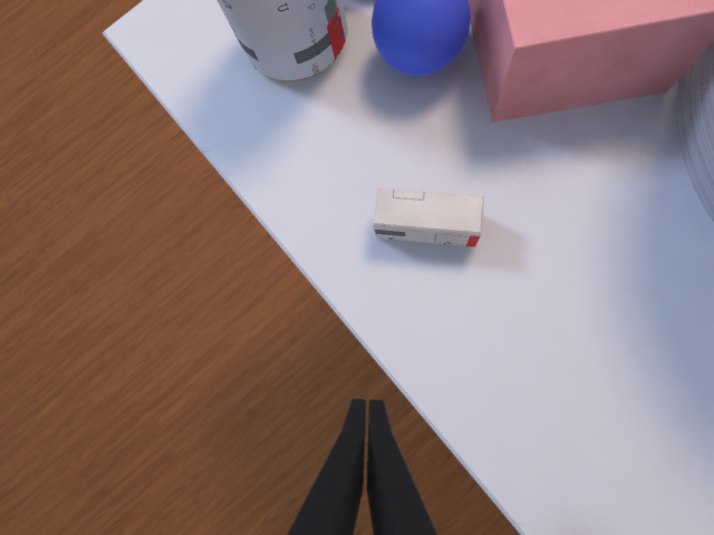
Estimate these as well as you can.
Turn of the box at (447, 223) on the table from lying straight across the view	8 deg
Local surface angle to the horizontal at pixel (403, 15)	37 deg
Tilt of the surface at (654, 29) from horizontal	90 deg
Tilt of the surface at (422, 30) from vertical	40 deg
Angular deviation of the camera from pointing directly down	15 deg
